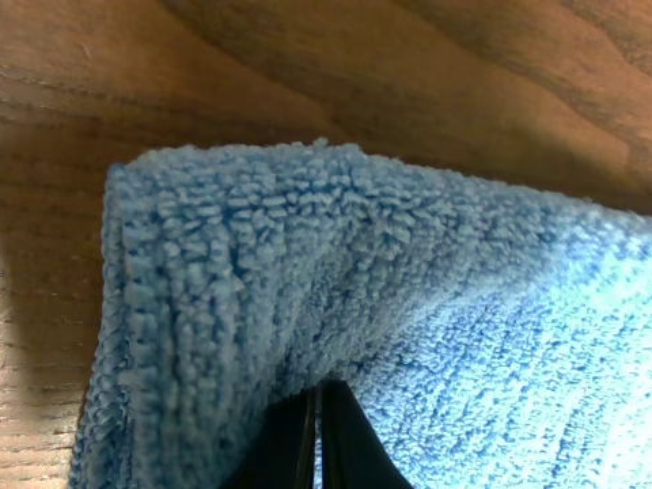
the spot at [516, 37] distance from lens: 9 cm.
farther object (the spot at [359, 169] | the spot at [552, 148]): The spot at [552, 148].
estimated depth of the spot at [390, 139]: 8 cm.
distance from camera to the spot at [65, 114]: 6 cm.
distance from camera to the spot at [349, 203]: 8 cm.
